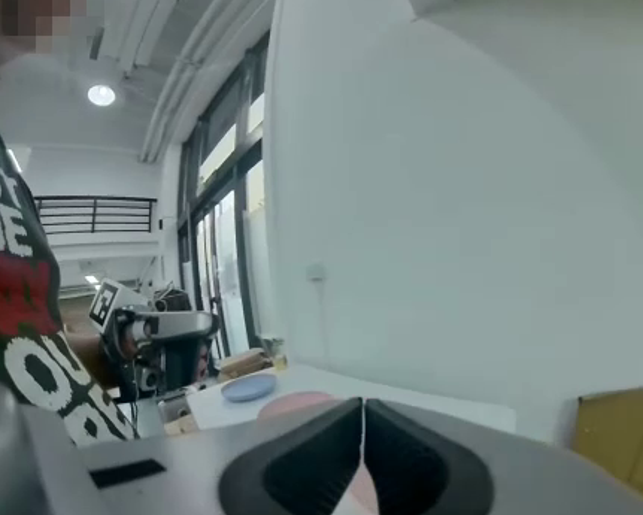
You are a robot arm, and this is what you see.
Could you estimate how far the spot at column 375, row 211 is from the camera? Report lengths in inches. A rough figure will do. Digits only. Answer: 35
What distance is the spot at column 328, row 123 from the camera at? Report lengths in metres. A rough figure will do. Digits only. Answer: 1.10
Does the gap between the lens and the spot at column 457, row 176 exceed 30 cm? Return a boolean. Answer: true
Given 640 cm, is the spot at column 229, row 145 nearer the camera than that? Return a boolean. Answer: true
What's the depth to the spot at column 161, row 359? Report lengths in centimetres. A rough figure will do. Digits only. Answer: 25
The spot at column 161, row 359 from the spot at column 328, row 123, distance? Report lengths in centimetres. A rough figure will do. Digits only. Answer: 120
